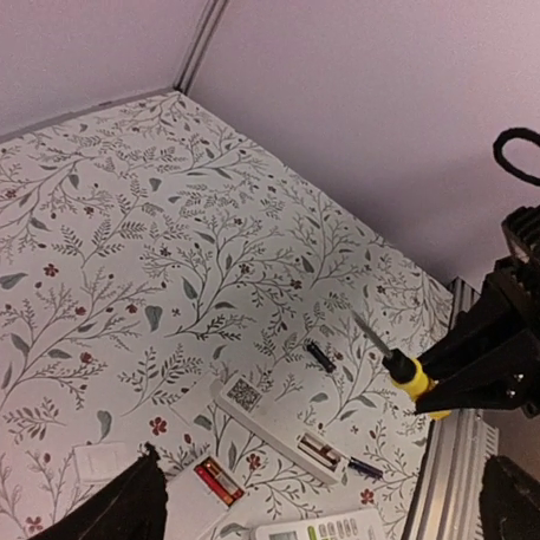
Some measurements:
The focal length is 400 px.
Input: If the photo is rotated 90 degrees clockwise, which ends up farther right: the white TCL remote at (351, 538) or the screwdriver at (409, 375)?
Output: The screwdriver
Input: To hide the screwdriver at (409, 375), which half of the photo should you cover, the right or left?
Output: Right
Input: Which of the white TCL remote at (351, 538) or the screwdriver at (409, 375) could the wrist camera touch with a longer straight move?
Output: The white TCL remote
